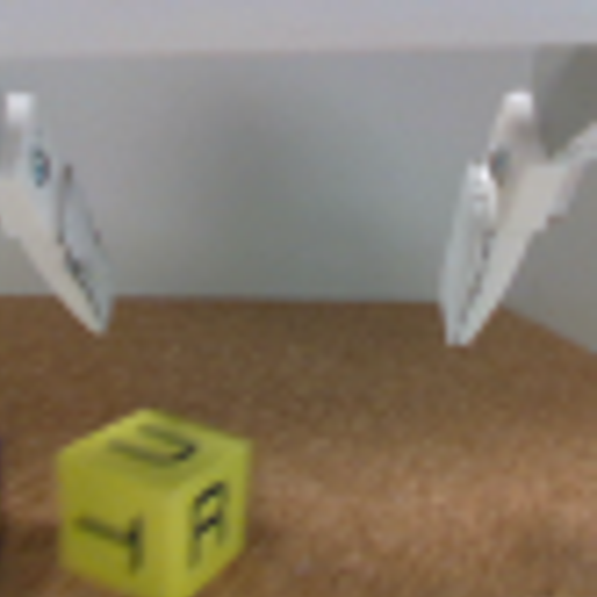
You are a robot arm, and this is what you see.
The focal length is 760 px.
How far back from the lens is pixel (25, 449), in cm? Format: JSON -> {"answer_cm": 26.1}
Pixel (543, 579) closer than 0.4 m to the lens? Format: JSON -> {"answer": true}
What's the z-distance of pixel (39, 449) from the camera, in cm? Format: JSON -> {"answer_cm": 26.2}
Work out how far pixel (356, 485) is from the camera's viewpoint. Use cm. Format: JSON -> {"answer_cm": 25.2}
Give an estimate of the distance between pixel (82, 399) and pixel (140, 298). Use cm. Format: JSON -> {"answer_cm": 15.0}
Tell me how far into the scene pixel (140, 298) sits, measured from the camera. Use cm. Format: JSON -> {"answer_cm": 44.8}
